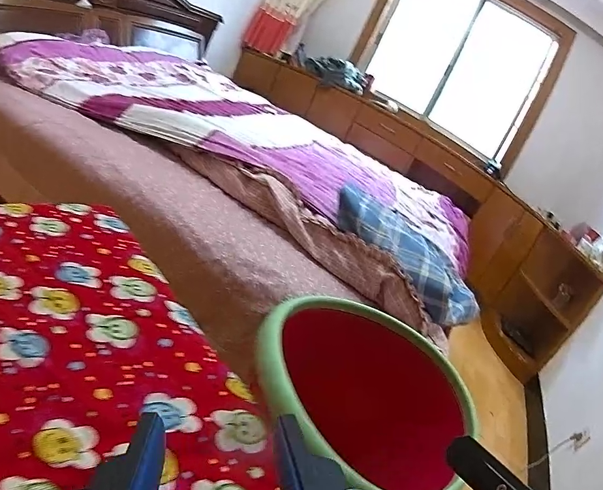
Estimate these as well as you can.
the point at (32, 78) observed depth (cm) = 111
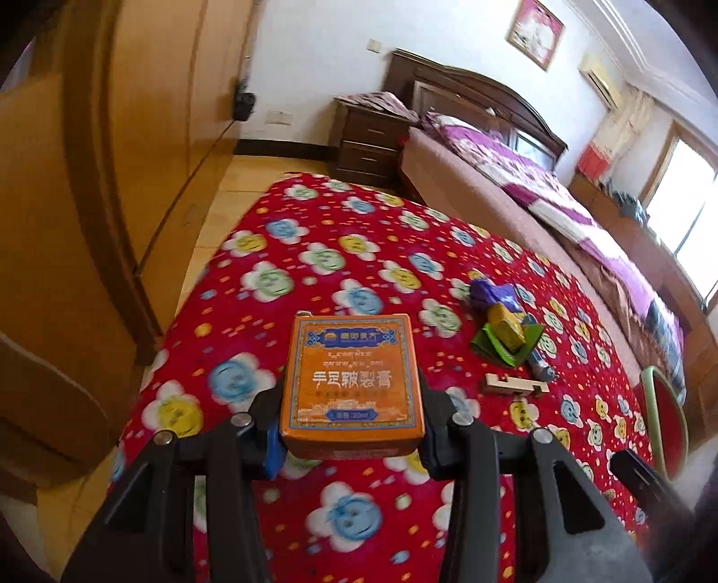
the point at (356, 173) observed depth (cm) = 163
